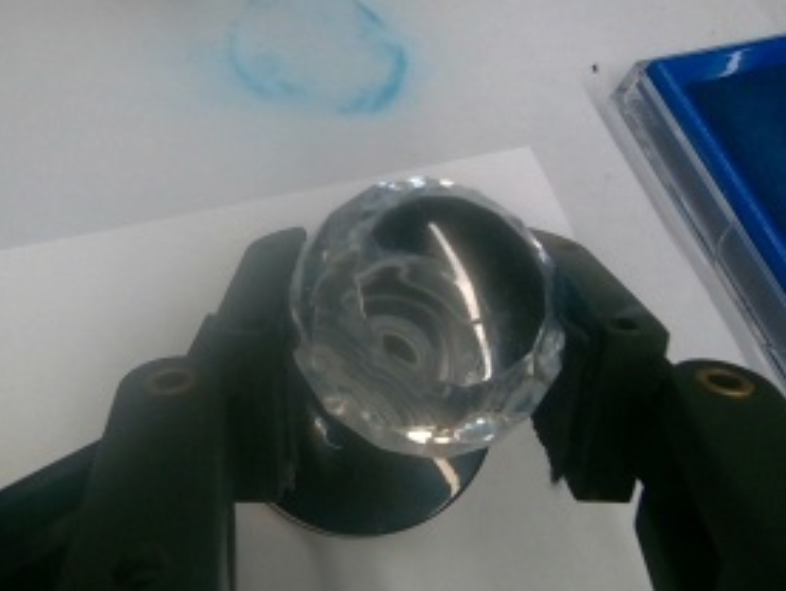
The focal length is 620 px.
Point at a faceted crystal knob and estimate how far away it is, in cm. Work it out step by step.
Pixel: (421, 294)
Edge pixels: (351, 428), (501, 211)
Apparent size = √((501 − 351)² + (428 − 211)²) = 264 px
Real size ≈ 3.7 cm
Depth = focal length × real size / apparent size = 620 × 3.7 / 264 = 8.7 cm
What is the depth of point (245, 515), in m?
0.117
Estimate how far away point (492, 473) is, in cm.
13.0
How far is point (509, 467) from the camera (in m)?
0.131
